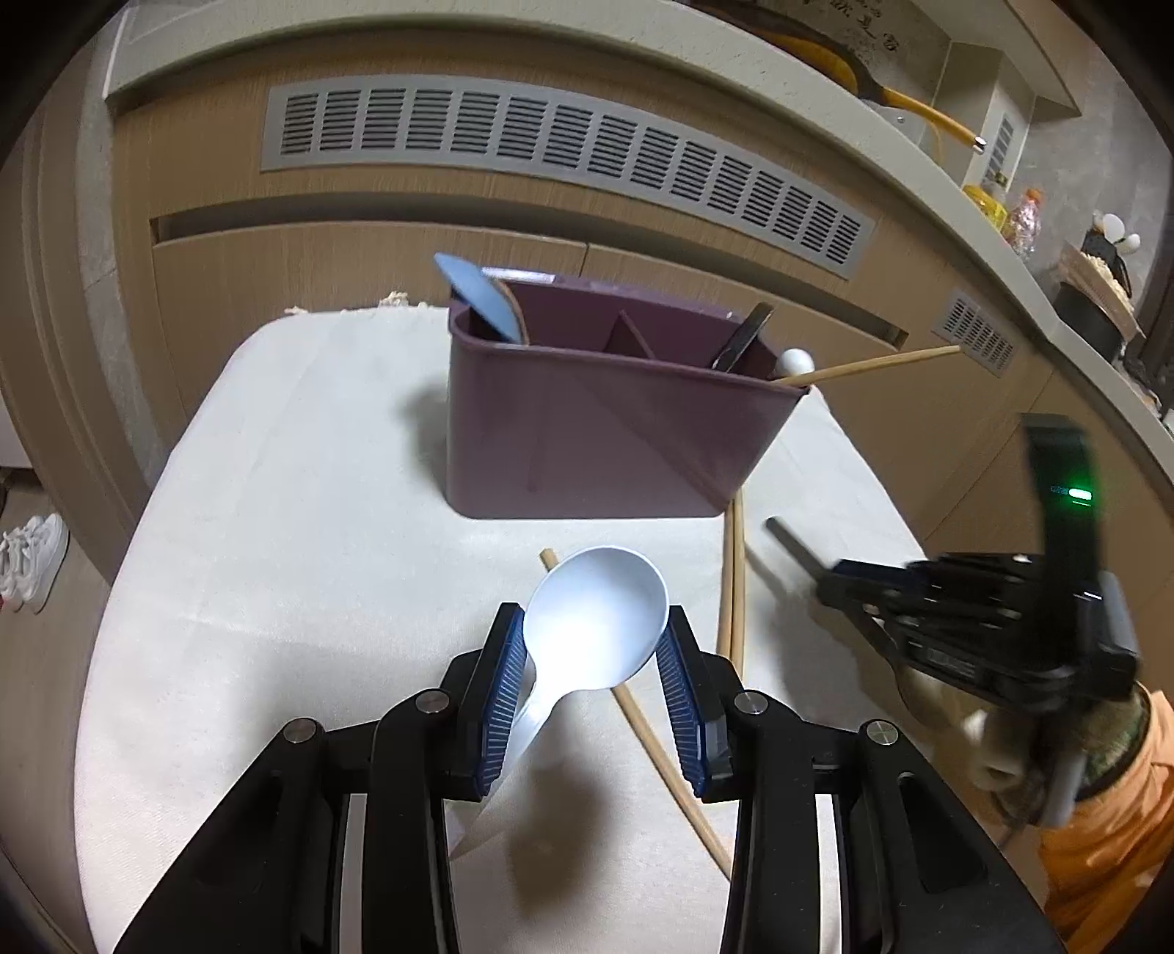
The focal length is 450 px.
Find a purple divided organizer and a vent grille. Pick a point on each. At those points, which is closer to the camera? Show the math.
Purple divided organizer: at (609, 415), depth ≈ 20.0 cm
Vent grille: at (467, 120), depth ≈ 25.0 cm
Depths: 20.0 < 25.0
Closer to the camera: purple divided organizer
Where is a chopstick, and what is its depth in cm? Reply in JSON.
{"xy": [629, 707], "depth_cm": 18.2}
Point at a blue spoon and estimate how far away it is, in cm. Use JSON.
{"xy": [470, 282], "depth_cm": 17.9}
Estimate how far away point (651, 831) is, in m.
0.14
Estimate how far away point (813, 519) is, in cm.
31.1
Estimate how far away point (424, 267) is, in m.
0.34
